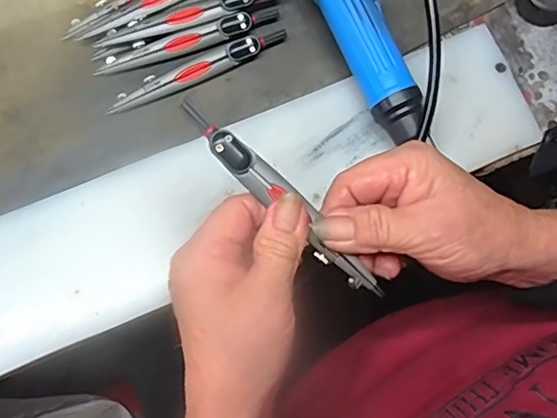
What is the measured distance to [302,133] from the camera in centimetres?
36.2

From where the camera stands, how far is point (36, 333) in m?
0.329

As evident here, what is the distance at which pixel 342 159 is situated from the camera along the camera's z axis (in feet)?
1.178

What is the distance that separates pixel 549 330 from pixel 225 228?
0.596 ft

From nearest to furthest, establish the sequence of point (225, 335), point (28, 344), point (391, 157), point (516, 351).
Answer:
point (225, 335)
point (391, 157)
point (516, 351)
point (28, 344)

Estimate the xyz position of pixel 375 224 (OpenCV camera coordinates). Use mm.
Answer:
(46, 7, 250)

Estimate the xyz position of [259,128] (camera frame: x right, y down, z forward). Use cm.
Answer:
(-1.3, -5.4, 35.8)

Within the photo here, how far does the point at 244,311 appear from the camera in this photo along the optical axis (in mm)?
230

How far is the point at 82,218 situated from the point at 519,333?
273mm

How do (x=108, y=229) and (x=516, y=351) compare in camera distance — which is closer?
(x=516, y=351)

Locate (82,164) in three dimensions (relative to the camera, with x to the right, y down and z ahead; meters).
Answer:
(-0.131, -0.030, 0.362)

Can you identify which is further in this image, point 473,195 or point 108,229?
point 108,229

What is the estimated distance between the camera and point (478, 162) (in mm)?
368

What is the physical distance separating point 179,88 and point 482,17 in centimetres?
22.4

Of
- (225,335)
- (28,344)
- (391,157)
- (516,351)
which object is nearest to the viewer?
(225,335)

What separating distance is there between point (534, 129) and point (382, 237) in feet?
0.610

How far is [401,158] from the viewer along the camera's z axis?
0.255 m

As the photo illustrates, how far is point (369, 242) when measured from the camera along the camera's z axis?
25.2 centimetres

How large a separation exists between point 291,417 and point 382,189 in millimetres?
182

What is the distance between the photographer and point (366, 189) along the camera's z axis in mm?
258

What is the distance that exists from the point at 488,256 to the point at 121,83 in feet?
0.857

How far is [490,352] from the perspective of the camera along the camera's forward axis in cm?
29.3
